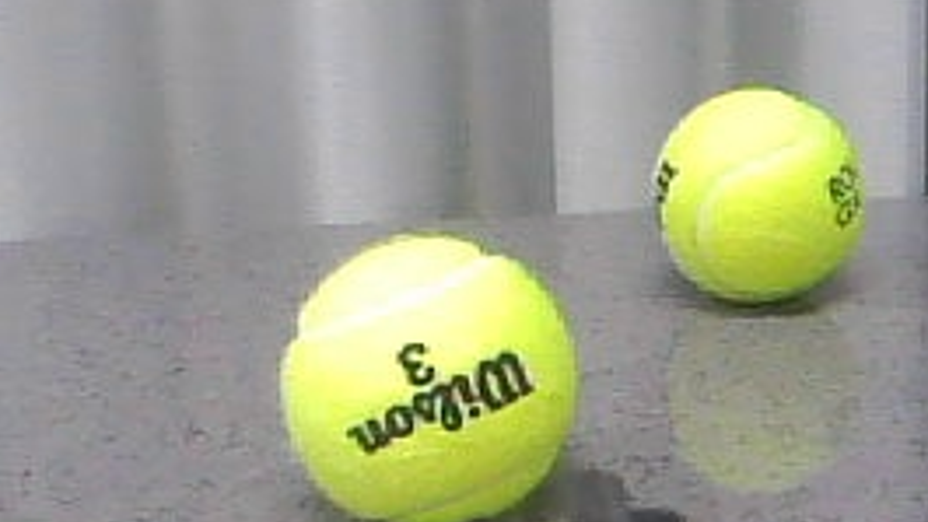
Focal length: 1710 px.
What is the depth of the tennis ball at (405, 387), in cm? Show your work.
True span ≈ 6.8 cm
Edges: (287, 427), (569, 333)
Span in pixels = √((569 − 287)² + (427 − 333)²) = 297 px
Distance = focal length × true span / span in pixels = 1710 × 6.8 / 297 = 39.2 cm
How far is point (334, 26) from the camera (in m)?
0.66
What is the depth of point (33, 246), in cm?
67.0
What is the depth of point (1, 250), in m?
0.67
